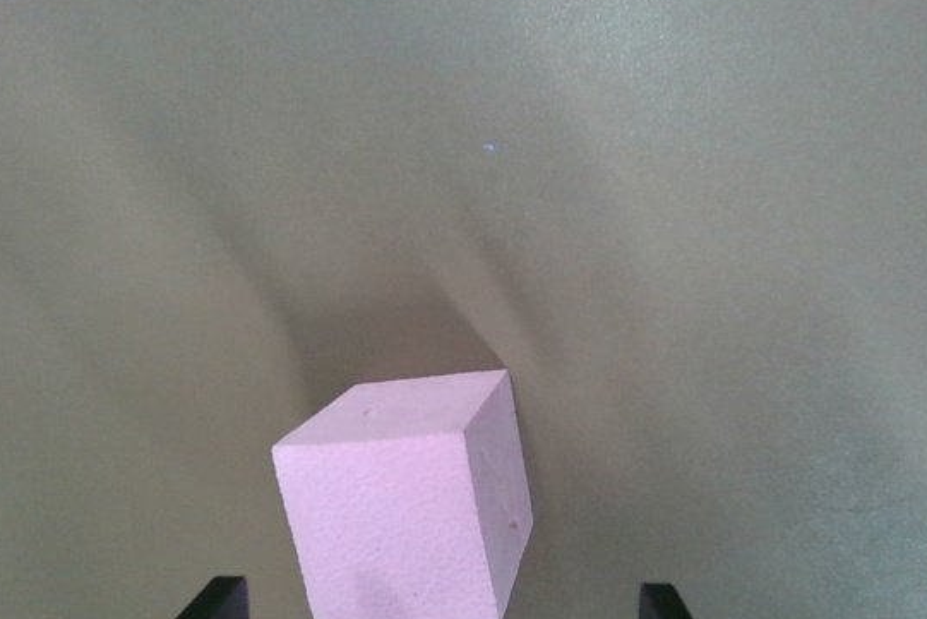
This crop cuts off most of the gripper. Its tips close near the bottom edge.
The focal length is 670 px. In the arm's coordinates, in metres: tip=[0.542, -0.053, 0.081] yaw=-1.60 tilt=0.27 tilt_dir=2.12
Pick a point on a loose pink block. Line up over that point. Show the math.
Loose pink block: at (405, 503)
Going straight down, the gripper lands at: (470, 565)
Offset right in the image ≈ -0.019 m
Offset up in the image ≈ 0.018 m
Image right, in the arm's axes = (cos(yaw), sin(yaw)) = (cos(-1.60), sin(-1.60)) = (-0.029, -1.000)
Image up, in the arm's axes = (-sin(yaw), cos(yaw)) = (1.000, -0.029)
Move = offset right × image right + offset up × image up = -0.019 × (-0.029, -1.000) + 0.018 × (1.000, -0.029) = (0.019, 0.018) m
Target = tip + move = (0.542, -0.053) + (0.019, 0.018) = (0.561, -0.035) m
Length of the move = √(0.019² + 0.018²) = 0.026 m
Lined up to begin with (within 0.02 m)? 0.026 ≥ 0.02, so no
